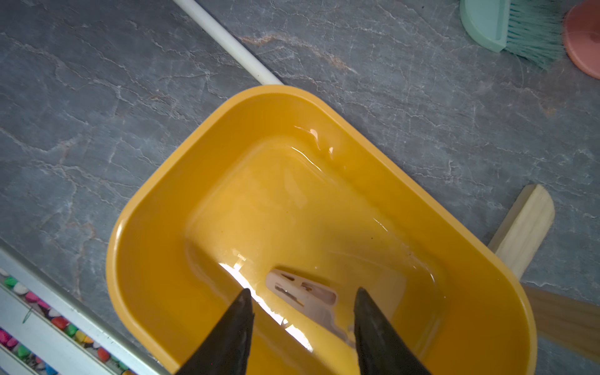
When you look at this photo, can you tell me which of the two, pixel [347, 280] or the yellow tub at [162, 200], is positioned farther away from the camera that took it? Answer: Pixel [347, 280]
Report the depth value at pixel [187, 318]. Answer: 13.5 cm
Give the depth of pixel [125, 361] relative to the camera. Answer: 16.7 cm
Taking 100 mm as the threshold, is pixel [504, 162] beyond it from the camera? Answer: Yes
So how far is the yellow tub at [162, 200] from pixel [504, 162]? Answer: 31.2 cm
